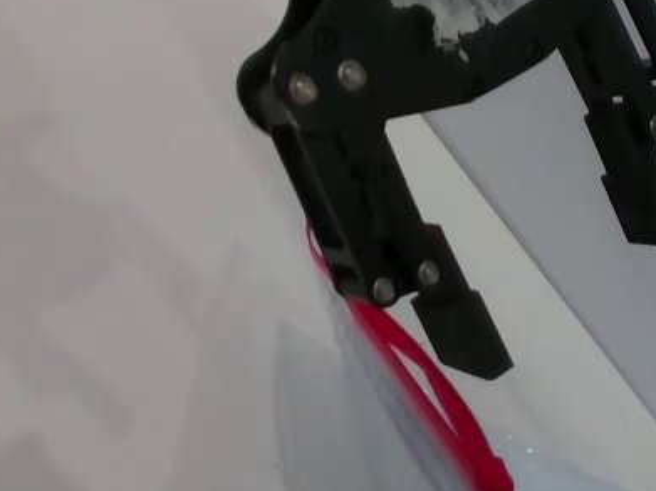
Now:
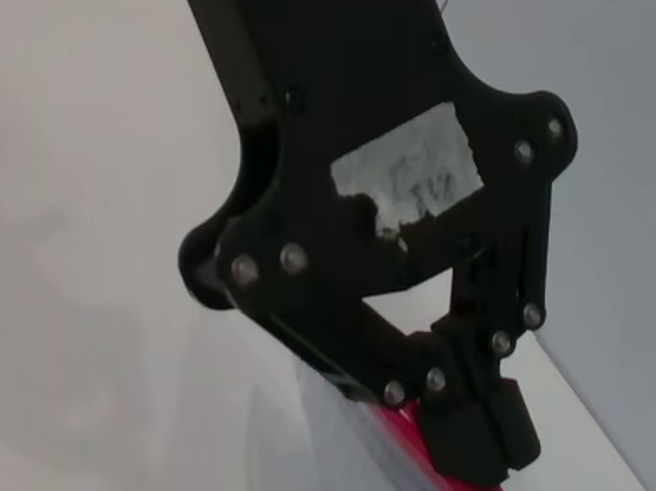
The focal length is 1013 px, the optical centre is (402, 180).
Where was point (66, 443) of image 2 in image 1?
[70, 361]
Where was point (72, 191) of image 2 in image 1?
[64, 115]
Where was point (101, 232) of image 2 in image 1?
[95, 155]
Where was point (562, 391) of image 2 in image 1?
[563, 311]
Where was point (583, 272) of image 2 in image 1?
[582, 192]
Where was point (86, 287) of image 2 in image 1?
[83, 209]
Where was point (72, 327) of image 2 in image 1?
[71, 248]
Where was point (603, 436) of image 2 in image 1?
[604, 354]
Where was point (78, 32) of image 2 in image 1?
out of view
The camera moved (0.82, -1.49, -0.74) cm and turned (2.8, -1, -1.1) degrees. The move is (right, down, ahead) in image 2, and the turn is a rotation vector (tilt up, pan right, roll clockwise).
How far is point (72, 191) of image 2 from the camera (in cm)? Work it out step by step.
Match in image 1: (64, 115)
Lens distortion: small
Corrected for the turn = (64, 115) rotated by (-2.8, 1, 1.1) degrees = (85, 159)
Parallax in y = 159 - 191 = -32 px
Pixels from centre = 159 - 180 = -21 px
Depth = (focal length × move down - pixels from centre × move ahead) / parallax = (1013 × (-1.49) - (-21) × (-0.74)) / (-32) = (-1509.37 - 15.54) / (-32) = -1524.91 / (-32) = 47.7 cm
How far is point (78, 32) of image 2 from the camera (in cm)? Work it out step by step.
Match in image 1: out of view, so can't triangulate
Estimated depth ≈ 58.3 cm
